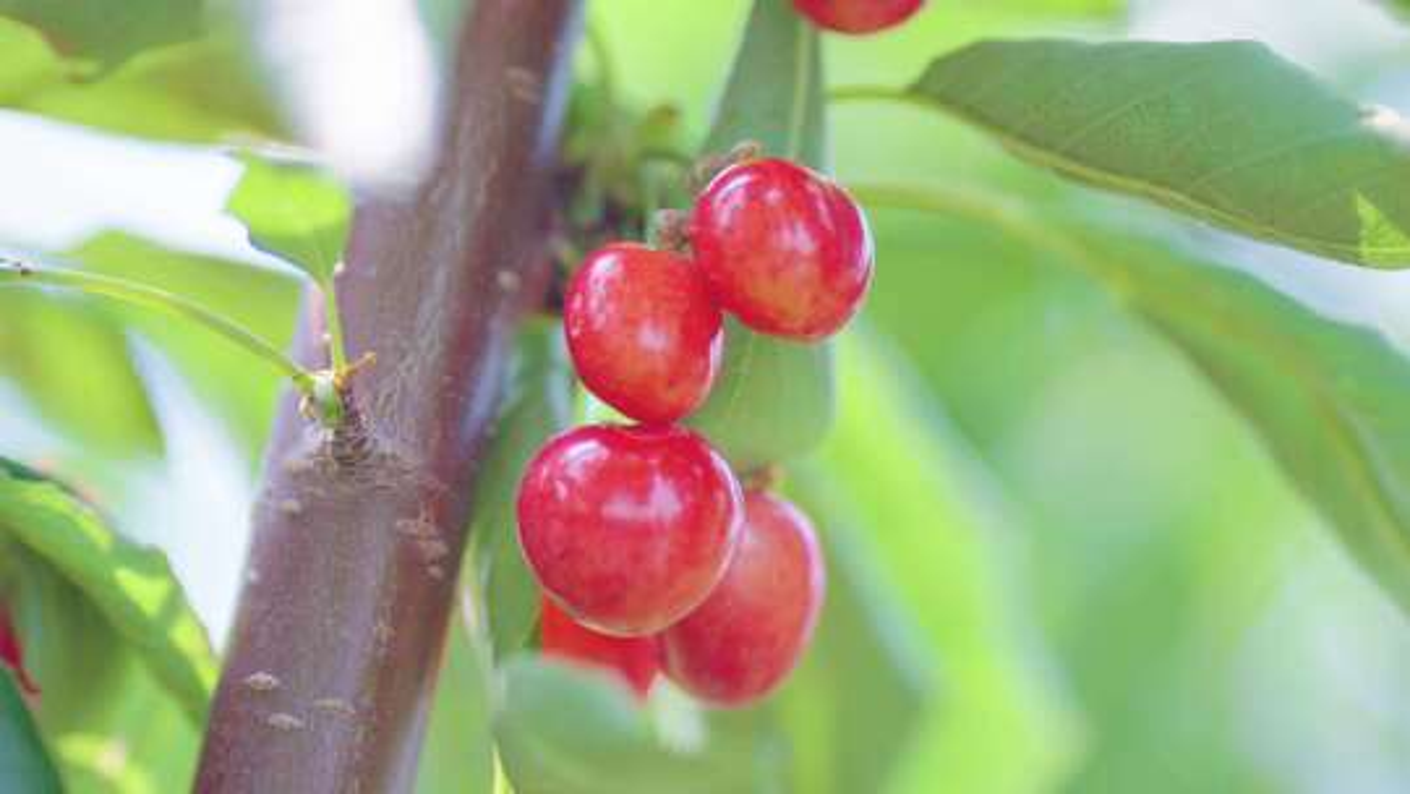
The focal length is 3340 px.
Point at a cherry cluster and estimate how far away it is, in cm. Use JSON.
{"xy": [664, 481], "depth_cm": 33.3}
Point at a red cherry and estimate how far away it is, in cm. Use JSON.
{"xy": [627, 523], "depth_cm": 33.1}
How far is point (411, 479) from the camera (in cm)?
35.7
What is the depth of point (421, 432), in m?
0.36
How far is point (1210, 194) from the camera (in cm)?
36.4
